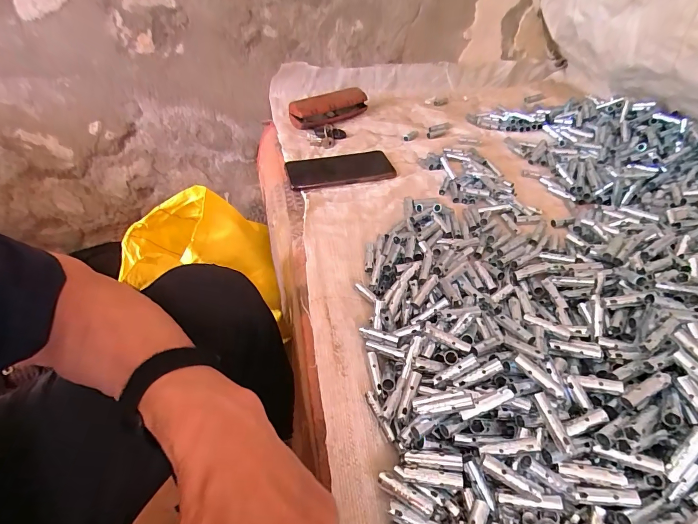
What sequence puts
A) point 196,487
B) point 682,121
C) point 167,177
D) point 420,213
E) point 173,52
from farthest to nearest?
1. point 167,177
2. point 173,52
3. point 682,121
4. point 420,213
5. point 196,487

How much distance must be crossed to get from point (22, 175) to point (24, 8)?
32.0 centimetres

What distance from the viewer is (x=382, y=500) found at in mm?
259

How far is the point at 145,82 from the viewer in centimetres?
67.6

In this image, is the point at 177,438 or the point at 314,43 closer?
the point at 177,438

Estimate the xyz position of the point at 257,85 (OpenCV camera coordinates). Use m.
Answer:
(-0.179, -0.349, 0.718)

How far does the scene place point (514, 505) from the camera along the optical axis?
0.818 feet

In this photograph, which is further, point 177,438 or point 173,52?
point 173,52

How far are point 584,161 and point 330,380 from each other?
1.775 ft

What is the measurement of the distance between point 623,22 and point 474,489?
0.75 metres

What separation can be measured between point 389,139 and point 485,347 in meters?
0.46

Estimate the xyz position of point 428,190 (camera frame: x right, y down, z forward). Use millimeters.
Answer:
(120, -107, 541)

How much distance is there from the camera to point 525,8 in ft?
2.50

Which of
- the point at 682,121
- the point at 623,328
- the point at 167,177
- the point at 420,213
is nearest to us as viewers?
the point at 623,328

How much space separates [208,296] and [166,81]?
51.9 cm

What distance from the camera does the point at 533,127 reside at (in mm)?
659

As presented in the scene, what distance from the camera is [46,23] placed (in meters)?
0.59

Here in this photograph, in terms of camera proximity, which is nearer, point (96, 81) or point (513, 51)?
point (96, 81)

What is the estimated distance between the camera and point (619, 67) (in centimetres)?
63.9

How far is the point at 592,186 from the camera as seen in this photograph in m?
0.52

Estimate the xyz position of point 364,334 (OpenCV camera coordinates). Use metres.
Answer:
(0.015, 0.069, 0.347)

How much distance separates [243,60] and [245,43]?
0.03 metres

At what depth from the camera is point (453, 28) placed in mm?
745
